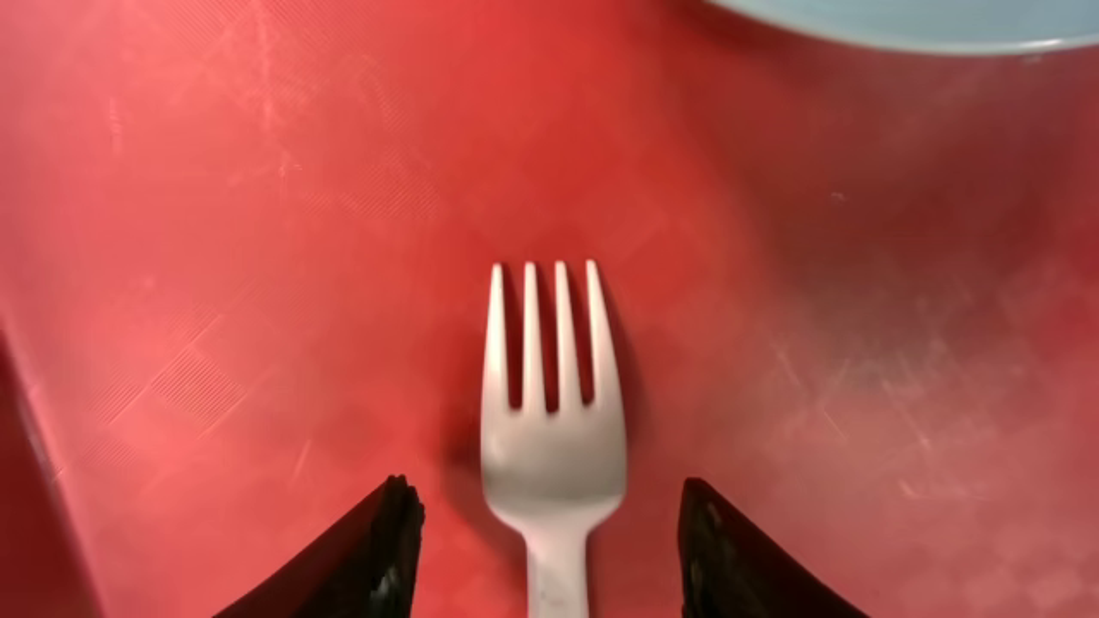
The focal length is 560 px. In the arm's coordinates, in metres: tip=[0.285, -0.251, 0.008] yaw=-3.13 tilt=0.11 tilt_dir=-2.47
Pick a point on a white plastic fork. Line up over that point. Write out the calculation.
White plastic fork: at (552, 454)
Where the gripper would land: (542, 481)
Error right in the image ≈ 0.002 m
Error up in the image ≈ 0.005 m
Image right, in the arm's axes = (cos(yaw), sin(yaw)) = (cos(-3.13), sin(-3.13)) = (-1.000, -0.012)
Image up, in the arm's axes = (-sin(yaw), cos(yaw)) = (0.012, -1.000)
Move = error right × image right + error up × image up = 0.002 × (-1.000, -0.012) + 0.005 × (0.012, -1.000) = (-0.002, -0.005) m
Target = tip + move = (0.285, -0.251) + (-0.002, -0.005) = (0.283, -0.256) m
Length of the move = √((-0.002)² + (-0.005)²) = 0.005 m
Lined up before the move (within 0.02 m)? 0.005 < 0.02, so yes
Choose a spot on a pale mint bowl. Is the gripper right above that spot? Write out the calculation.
Pale mint bowl: at (933, 26)
Where the gripper would land: (542, 481)
Error right in the image ≈ 0.058 m
Error up in the image ≈ 0.075 m
Image right, in the arm's axes = (cos(yaw), sin(yaw)) = (cos(-3.13), sin(-3.13)) = (-1.000, -0.012)
Image up, in the arm's axes = (-sin(yaw), cos(yaw)) = (0.012, -1.000)
Move = error right × image right + error up × image up = 0.058 × (-1.000, -0.012) + 0.075 × (0.012, -1.000) = (-0.057, -0.076) m
Target = tip + move = (0.285, -0.251) + (-0.057, -0.076) = (0.228, -0.327) m
Length of the move = √((-0.057)² + (-0.076)²) = 0.095 m
Lined up (within 0.02 m)? 0.095 ≥ 0.02, so no
